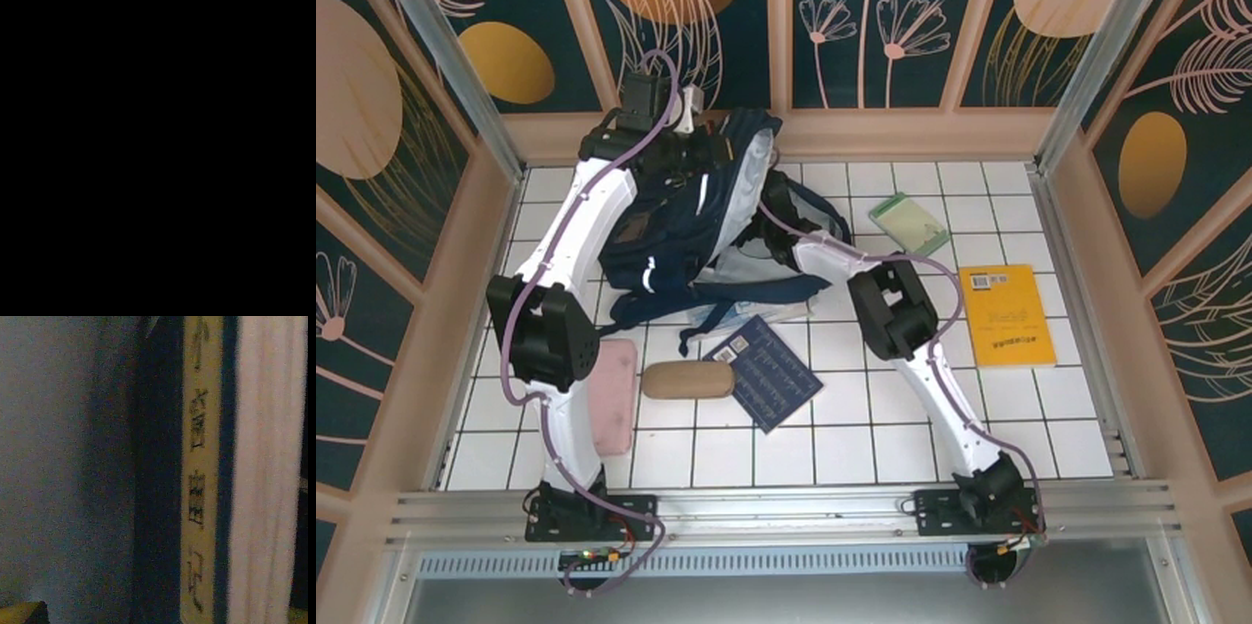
Q1. Lateral shift needed to align the end effector with the navy book at (205, 450)? [centimeters] Number only. Positive means left.
A1. -1.1

Q2. In the wrist cam view, is the navy book at (205, 450) up or down from where the gripper points, and by how much? [centimeters] Number only. Positive means down.
A2. -5.1

Q3. Give me the depth of the navy book at (205, 450). [centimeters] Number only.
A3. 6.2

